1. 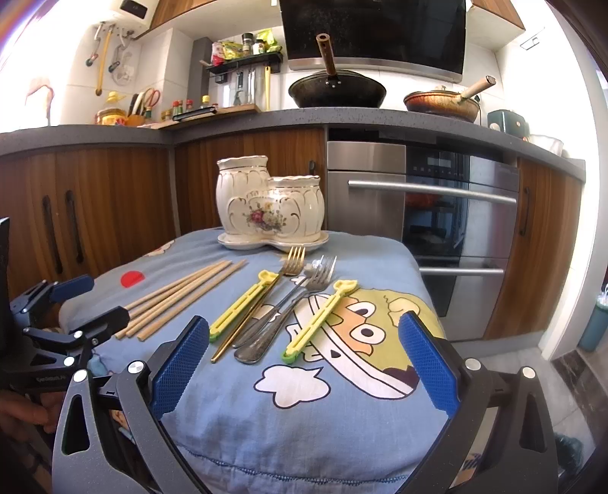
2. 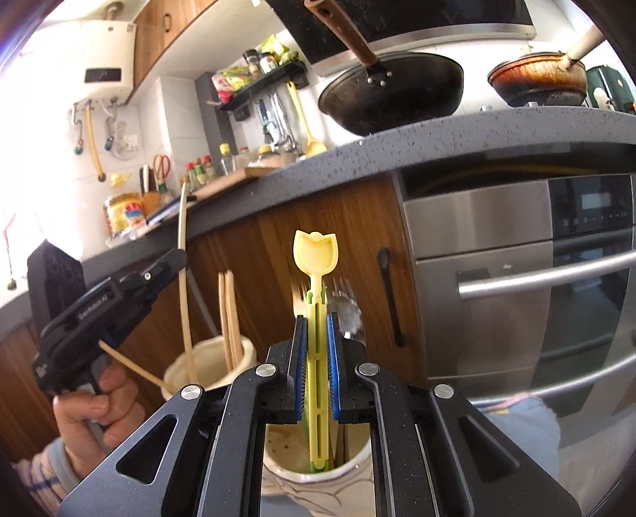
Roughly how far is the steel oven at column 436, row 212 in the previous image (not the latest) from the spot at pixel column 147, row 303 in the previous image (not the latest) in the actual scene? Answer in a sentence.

The steel oven at column 436, row 212 in the previous image (not the latest) and the spot at pixel column 147, row 303 in the previous image (not the latest) sit about 635 mm from each other.

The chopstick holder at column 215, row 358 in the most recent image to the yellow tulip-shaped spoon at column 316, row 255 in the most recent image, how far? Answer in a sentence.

The estimated distance from the yellow tulip-shaped spoon at column 316, row 255 in the most recent image to the chopstick holder at column 215, row 358 in the most recent image is 138 mm.

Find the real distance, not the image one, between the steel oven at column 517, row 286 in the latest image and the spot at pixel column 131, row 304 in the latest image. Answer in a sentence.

distance from the steel oven at column 517, row 286 in the latest image to the spot at pixel column 131, row 304 in the latest image is roughly 401 mm

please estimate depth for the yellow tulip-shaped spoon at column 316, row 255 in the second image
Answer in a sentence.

From where the picture was taken, the yellow tulip-shaped spoon at column 316, row 255 in the second image is about 129 mm away.

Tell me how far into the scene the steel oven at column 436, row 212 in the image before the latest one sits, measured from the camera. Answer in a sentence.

Relative to the camera, the steel oven at column 436, row 212 in the image before the latest one sits at a depth of 541 mm.

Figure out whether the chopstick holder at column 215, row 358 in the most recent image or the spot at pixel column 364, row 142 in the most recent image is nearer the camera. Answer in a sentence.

Depth-wise, of the spot at pixel column 364, row 142 in the most recent image and the chopstick holder at column 215, row 358 in the most recent image, the nearer is the chopstick holder at column 215, row 358 in the most recent image.

